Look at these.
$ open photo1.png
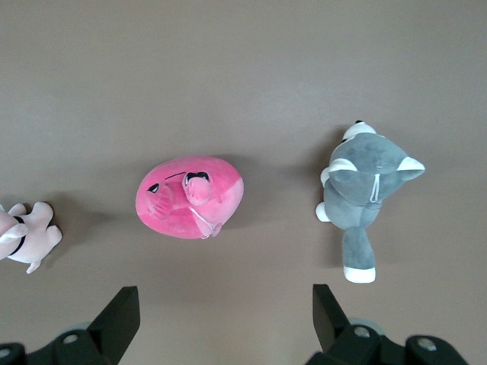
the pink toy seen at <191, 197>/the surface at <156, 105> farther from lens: surface at <156, 105>
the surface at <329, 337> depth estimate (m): 0.121
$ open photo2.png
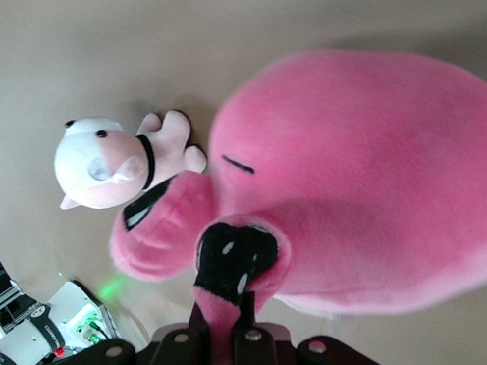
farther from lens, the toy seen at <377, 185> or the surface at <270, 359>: toy seen at <377, 185>
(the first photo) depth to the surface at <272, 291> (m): 0.633
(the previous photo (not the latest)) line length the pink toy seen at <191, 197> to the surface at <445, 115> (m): 0.501
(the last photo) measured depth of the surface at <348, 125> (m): 0.185
